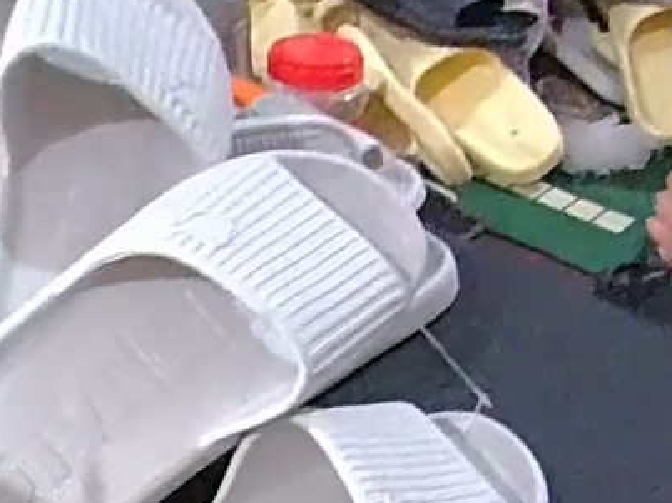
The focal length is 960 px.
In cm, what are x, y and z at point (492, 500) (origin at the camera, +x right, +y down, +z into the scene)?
(6.6, 10.5, 39.2)

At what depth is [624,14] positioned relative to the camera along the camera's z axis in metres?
1.195

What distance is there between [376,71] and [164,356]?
2.055ft

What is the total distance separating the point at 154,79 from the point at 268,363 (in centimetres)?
14.1

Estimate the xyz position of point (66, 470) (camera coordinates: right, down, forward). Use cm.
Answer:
(-10.6, 8.6, 37.6)

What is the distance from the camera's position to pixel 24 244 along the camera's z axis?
1.408 ft

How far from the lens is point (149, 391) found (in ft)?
1.300

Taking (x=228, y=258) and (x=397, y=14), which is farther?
(x=397, y=14)

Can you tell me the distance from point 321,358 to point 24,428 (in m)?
0.120

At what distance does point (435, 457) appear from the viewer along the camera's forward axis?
1.299 ft

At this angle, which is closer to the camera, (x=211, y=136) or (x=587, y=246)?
(x=211, y=136)

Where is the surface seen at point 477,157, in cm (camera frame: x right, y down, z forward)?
(15.0, -9.8, 101.7)

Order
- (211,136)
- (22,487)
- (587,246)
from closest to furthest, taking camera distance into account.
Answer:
1. (22,487)
2. (211,136)
3. (587,246)

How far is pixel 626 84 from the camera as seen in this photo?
118.8 cm

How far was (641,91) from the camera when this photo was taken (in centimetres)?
116.5

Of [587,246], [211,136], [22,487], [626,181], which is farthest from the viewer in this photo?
[626,181]

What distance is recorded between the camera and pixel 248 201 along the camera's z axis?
0.405 meters

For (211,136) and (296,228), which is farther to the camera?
(211,136)

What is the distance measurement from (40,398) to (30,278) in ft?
0.203

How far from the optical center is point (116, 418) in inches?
15.25

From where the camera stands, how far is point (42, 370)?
38.8 centimetres

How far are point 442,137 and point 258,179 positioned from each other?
0.519m
